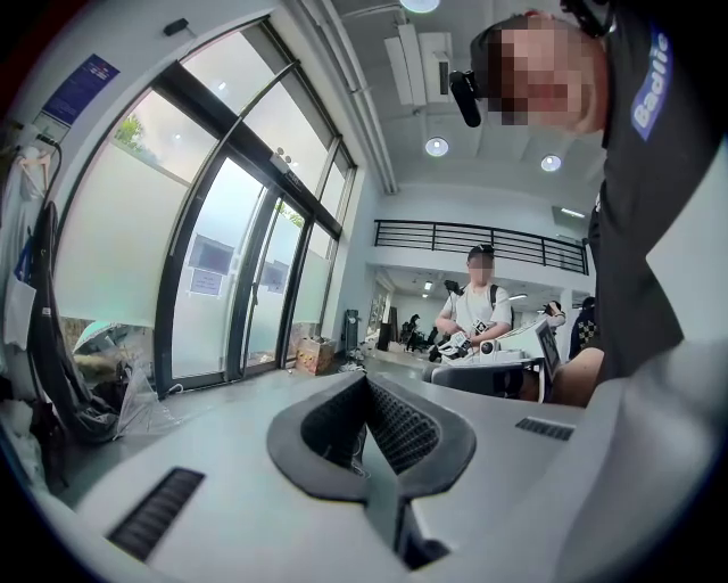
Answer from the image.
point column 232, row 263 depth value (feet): 5
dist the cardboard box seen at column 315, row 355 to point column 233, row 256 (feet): 6
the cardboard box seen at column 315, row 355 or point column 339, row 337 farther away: point column 339, row 337
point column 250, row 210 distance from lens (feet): 5
